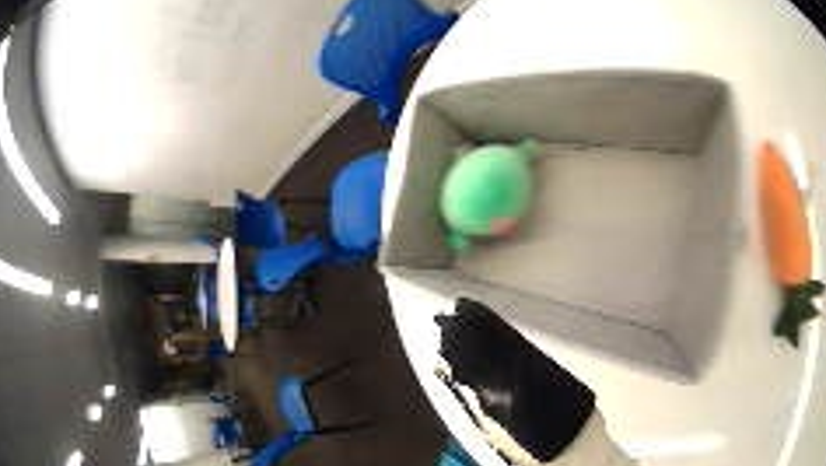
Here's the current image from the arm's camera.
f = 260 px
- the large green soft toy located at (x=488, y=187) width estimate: 110 mm
